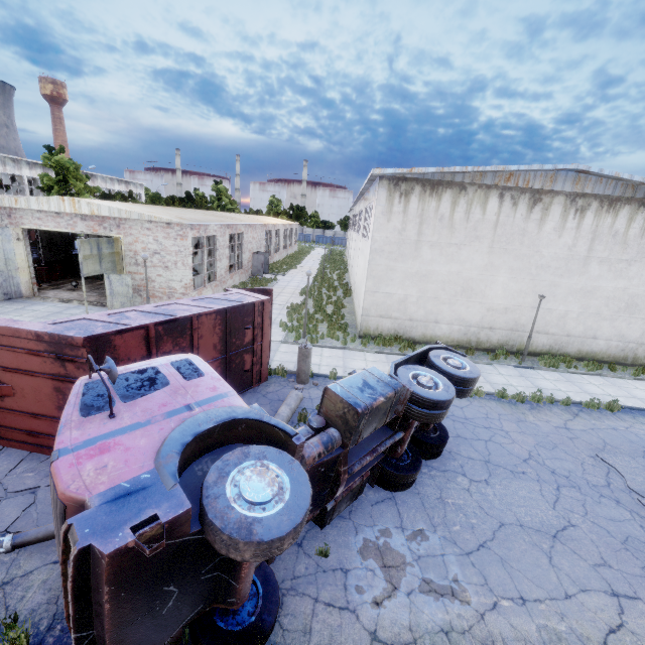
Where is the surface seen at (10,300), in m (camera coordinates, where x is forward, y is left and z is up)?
(17.94, 17.35, 1.21)

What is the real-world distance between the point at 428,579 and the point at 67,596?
5.27m

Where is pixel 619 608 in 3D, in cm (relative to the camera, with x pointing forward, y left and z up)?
(541, -498, -480)

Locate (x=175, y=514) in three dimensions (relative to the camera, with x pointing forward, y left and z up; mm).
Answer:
(3225, 1466, -1920)

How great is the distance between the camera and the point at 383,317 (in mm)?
16703

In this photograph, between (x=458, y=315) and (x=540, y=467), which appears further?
(x=458, y=315)

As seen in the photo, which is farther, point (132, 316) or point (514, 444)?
point (514, 444)

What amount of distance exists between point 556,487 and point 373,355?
27.2ft

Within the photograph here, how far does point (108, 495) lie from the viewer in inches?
127

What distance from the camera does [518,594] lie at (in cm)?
548

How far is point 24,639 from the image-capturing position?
4.14 metres

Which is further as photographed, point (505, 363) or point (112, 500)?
point (505, 363)

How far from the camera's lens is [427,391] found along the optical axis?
650 cm

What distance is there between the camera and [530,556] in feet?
20.2

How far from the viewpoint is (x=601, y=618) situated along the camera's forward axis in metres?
5.24

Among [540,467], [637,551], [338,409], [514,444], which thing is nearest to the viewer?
[338,409]

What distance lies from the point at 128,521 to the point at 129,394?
2.94 metres

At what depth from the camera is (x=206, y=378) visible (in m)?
5.21

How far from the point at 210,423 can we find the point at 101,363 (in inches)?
160

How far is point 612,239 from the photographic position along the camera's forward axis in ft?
49.2

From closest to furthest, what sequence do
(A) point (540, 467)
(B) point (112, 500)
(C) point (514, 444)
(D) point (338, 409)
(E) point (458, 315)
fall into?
1. (B) point (112, 500)
2. (D) point (338, 409)
3. (A) point (540, 467)
4. (C) point (514, 444)
5. (E) point (458, 315)

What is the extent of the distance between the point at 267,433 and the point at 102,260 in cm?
1643

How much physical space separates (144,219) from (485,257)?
17.3 metres
